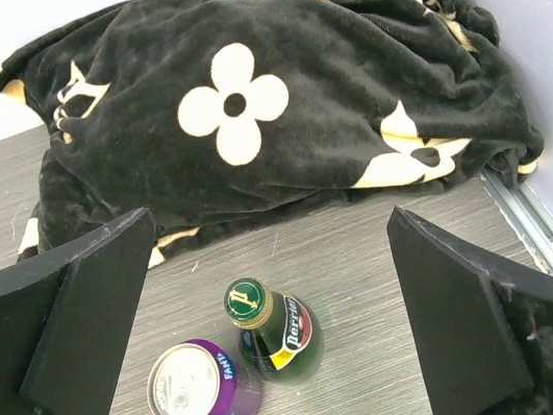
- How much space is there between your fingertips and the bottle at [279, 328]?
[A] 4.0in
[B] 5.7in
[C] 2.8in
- [B] 5.7in
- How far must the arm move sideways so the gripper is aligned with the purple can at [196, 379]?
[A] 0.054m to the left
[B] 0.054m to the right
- [A] 0.054m to the left
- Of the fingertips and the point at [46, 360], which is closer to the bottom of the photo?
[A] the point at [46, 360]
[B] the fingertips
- [A] the point at [46, 360]
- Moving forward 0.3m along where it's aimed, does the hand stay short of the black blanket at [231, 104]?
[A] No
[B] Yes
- [A] No
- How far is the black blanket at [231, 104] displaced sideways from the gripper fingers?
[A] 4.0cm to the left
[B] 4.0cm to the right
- [A] 4.0cm to the left
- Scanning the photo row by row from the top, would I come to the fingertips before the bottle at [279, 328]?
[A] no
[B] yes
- [B] yes
